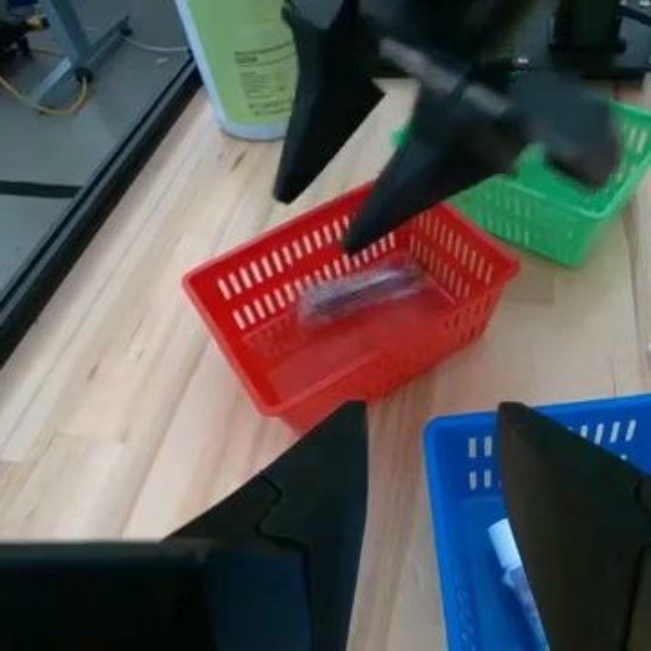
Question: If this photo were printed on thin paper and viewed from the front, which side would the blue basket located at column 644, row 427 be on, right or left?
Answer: Right

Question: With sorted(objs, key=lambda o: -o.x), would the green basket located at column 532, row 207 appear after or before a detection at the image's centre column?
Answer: Before

